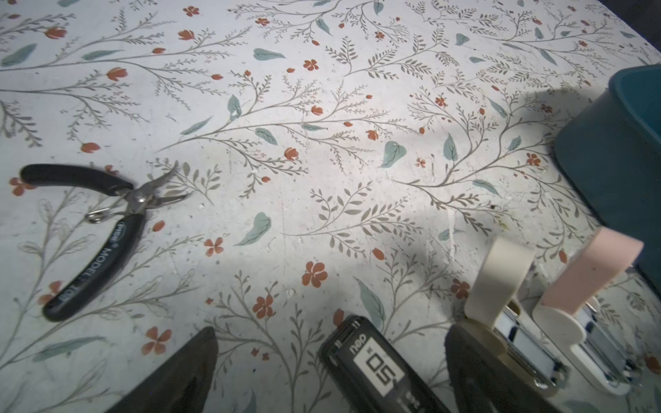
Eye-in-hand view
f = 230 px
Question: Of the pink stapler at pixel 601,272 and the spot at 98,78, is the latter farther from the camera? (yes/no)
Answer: yes

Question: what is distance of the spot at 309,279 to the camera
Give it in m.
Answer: Around 0.153 m.

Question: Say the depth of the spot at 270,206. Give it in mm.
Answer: Maybe 170 mm.

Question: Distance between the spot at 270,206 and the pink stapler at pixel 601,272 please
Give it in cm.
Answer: Around 19.3 cm.

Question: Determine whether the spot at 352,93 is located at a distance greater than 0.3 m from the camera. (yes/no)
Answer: no

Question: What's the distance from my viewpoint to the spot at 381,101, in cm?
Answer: About 23.6 cm from the camera.

